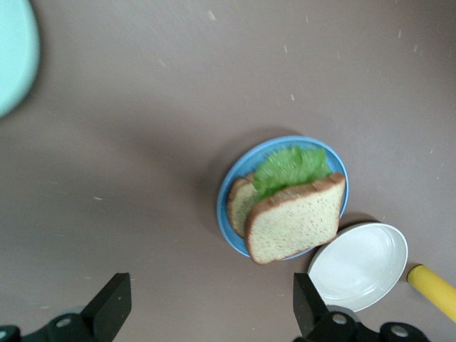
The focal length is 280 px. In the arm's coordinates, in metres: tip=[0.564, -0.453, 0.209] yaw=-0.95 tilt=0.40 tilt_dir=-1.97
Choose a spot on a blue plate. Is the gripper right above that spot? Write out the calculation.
Blue plate: pixel (226, 192)
Where the gripper would land: (184, 155)
Error right in the picture ~ 0.050 m
Error up in the picture ~ -0.053 m
Picture right, in the arm's axes = (cos(yaw), sin(yaw)) = (cos(-0.95), sin(-0.95)) = (0.582, -0.813)
Picture up, in the arm's axes = (-sin(yaw), cos(yaw)) = (0.813, 0.582)
Move = error right * picture right + error up * picture up = 0.050 * (0.582, -0.813) + (-0.053) * (0.813, 0.582) = (-0.014, -0.071) m
Target = tip + move = (0.564, -0.453) + (-0.014, -0.071) = (0.550, -0.524) m
Length of the move = sqrt((-0.014)**2 + (-0.071)**2) = 0.072 m
Lined up (within 0.02 m)? 0.072 >= 0.02, so no
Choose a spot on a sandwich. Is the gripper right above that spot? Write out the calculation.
Sandwich: pixel (296, 218)
Where the gripper would land: (184, 155)
Error right in the picture ~ 0.126 m
Error up in the picture ~ -0.071 m
Picture right, in the arm's axes = (cos(yaw), sin(yaw)) = (cos(-0.95), sin(-0.95)) = (0.582, -0.813)
Picture up, in the arm's axes = (-sin(yaw), cos(yaw)) = (0.813, 0.582)
Move = error right * picture right + error up * picture up = 0.126 * (0.582, -0.813) + (-0.071) * (0.813, 0.582) = (0.016, -0.144) m
Target = tip + move = (0.564, -0.453) + (0.016, -0.144) = (0.580, -0.597) m
Length of the move = sqrt(0.016**2 + (-0.144)**2) = 0.145 m
Lined up (within 0.02 m)? 0.145 >= 0.02, so no
